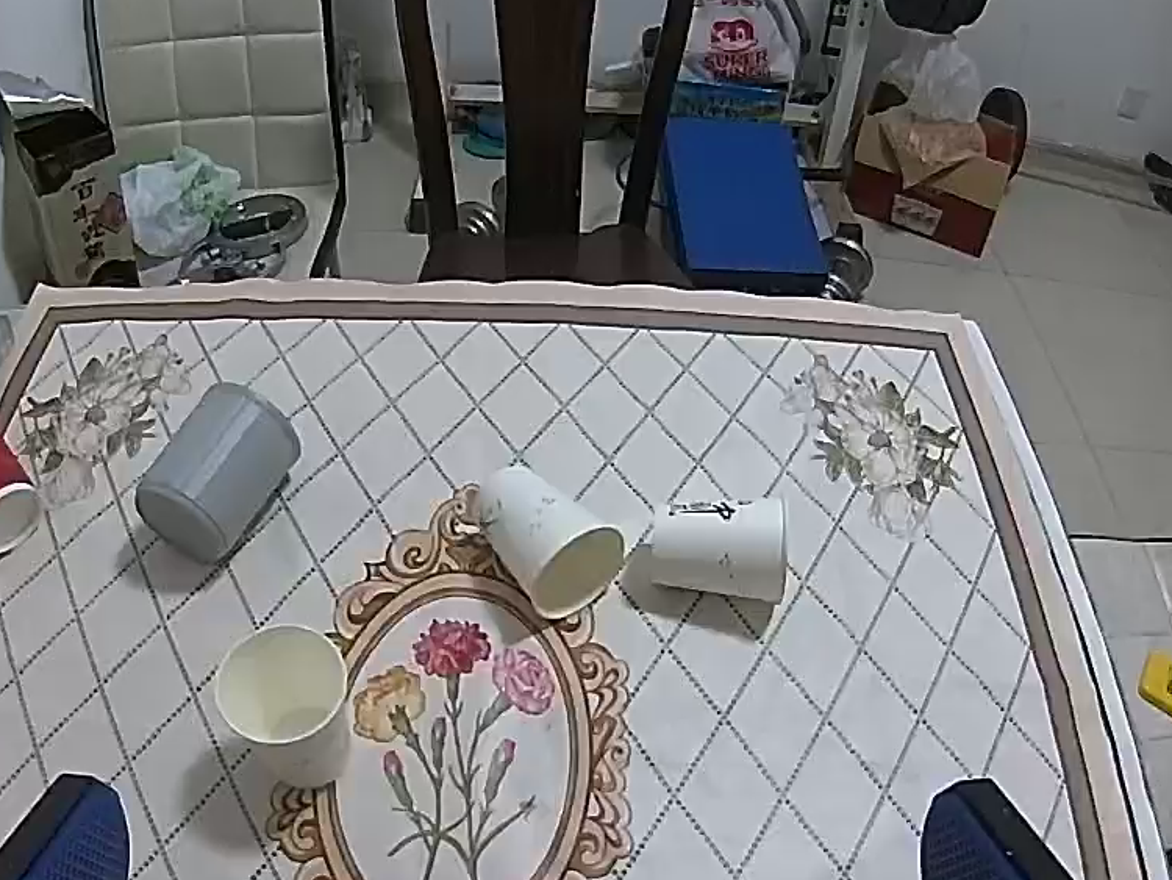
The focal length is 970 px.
Calling sorted(objects, key=lambda o: o.y) on pixel coordinates with y pointing down, which is first, the cream-white cup near (282, 679) or the plain grey cup near (230, 454)?
1. the cream-white cup
2. the plain grey cup
2
With a dark bar growing down from the image's top, would the plain grey cup near (230, 454) stay uncovered longer than the cream-white cup near (282, 679)?
1. no
2. yes
1
